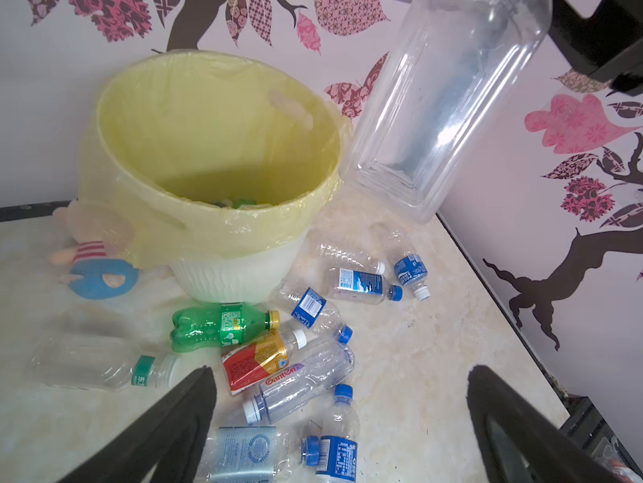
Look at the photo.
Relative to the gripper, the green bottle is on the left.
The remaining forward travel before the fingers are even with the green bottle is 0.249 m.
